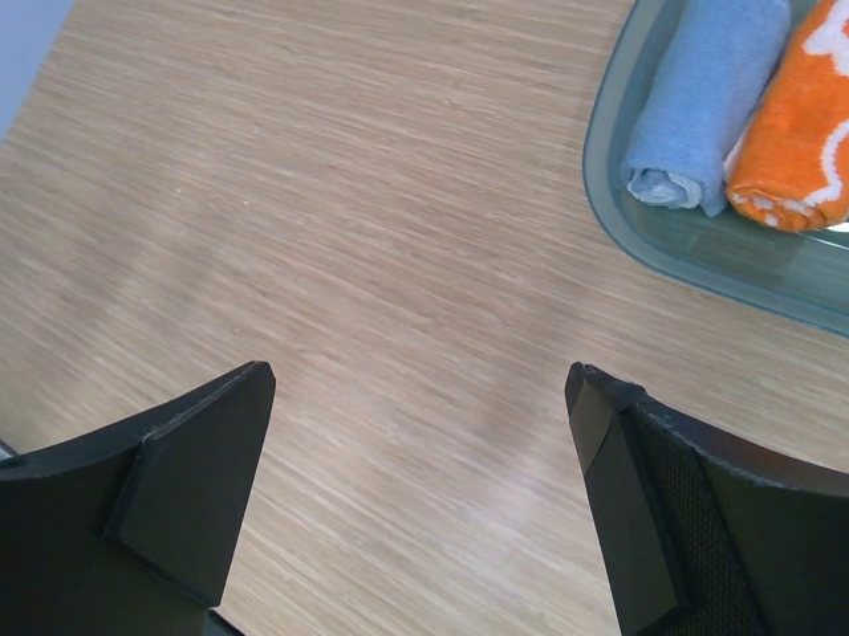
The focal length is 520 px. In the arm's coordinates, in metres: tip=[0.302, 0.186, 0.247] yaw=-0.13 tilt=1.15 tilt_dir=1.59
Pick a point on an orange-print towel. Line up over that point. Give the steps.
Orange-print towel: at (788, 184)
Spot straight below the gripper: (522, 421)
Error right in the image ≈ 0.159 m
Error up in the image ≈ 0.123 m
Image right, in the arm's axes = (cos(yaw), sin(yaw)) = (cos(-0.13), sin(-0.13)) = (0.992, -0.130)
Image up, in the arm's axes = (-sin(yaw), cos(yaw)) = (0.130, 0.992)
Move = error right × image right + error up × image up = 0.159 × (0.992, -0.130) + 0.123 × (0.130, 0.992) = (0.174, 0.101) m
New position = tip + move = (0.302, 0.186) + (0.174, 0.101) = (0.476, 0.287) m
Length of the move = √(0.174² + 0.101²) = 0.201 m
Lined up before the move (within 0.02 m)? 0.201 ≥ 0.02, so no
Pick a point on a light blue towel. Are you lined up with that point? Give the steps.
Light blue towel: at (720, 58)
Spot straight below the gripper: (522, 421)
Error right in the image ≈ 0.135 m
Error up in the image ≈ 0.207 m
Image right, in the arm's axes = (cos(yaw), sin(yaw)) = (cos(-0.13), sin(-0.13)) = (0.992, -0.130)
Image up, in the arm's axes = (-sin(yaw), cos(yaw)) = (0.130, 0.992)
Move = error right × image right + error up × image up = 0.135 × (0.992, -0.130) + 0.207 × (0.130, 0.992) = (0.161, 0.188) m
New position = tip + move = (0.302, 0.186) + (0.161, 0.188) = (0.463, 0.374) m
Length of the move = √(0.161² + 0.188²) = 0.248 m
Lined up (within 0.02 m)? 0.248 ≥ 0.02, so no
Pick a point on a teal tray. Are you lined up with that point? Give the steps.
Teal tray: at (791, 274)
Spot straight below the gripper: (522, 421)
Error right in the image ≈ 0.175 m
Error up in the image ≈ 0.089 m
Image right, in the arm's axes = (cos(yaw), sin(yaw)) = (cos(-0.13), sin(-0.13)) = (0.992, -0.130)
Image up, in the arm's axes = (-sin(yaw), cos(yaw)) = (0.130, 0.992)
Move = error right × image right + error up × image up = 0.175 × (0.992, -0.130) + 0.089 × (0.130, 0.992) = (0.185, 0.066) m
New position = tip + move = (0.302, 0.186) + (0.185, 0.066) = (0.487, 0.252) m
Length of the move = √(0.185² + 0.066²) = 0.196 m
Lined up (within 0.02 m)? 0.196 ≥ 0.02, so no
